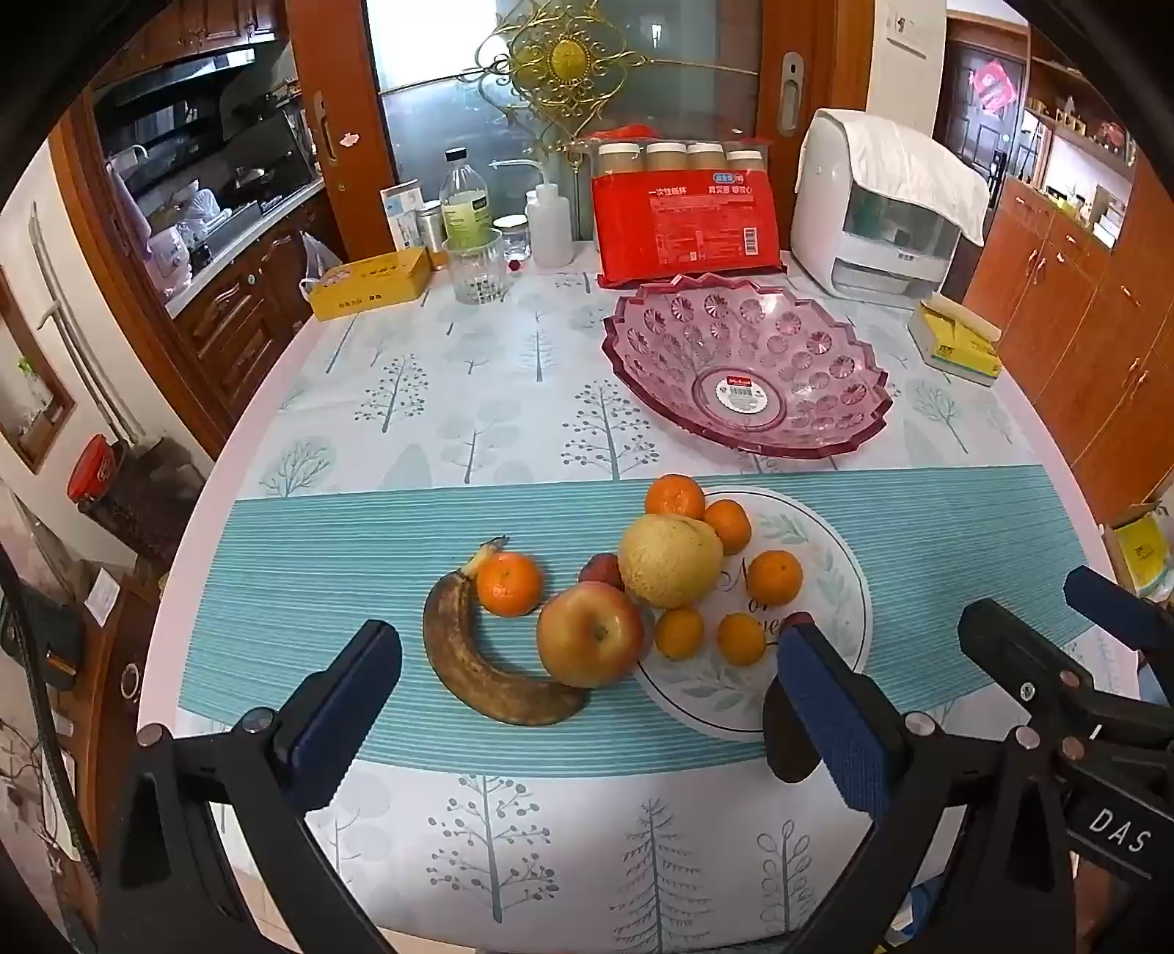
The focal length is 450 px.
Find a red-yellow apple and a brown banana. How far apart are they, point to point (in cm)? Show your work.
Red-yellow apple: at (588, 630), depth ~ 24.9 cm
Brown banana: at (507, 697), depth ~ 25.0 cm
Gap across the image ~ 6.6 cm
Depth gap = 25.0 - 24.9 = 0.1 cm
Total distance = sqrt(gap across the image**2 + depth gap**2) = sqrt(6.6**2 + 0.1**2) = 6.6 cm
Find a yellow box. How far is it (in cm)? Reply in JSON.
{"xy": [397, 276], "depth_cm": 54.9}
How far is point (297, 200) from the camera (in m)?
1.275
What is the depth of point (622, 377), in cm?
34.7
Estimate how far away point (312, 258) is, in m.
1.435
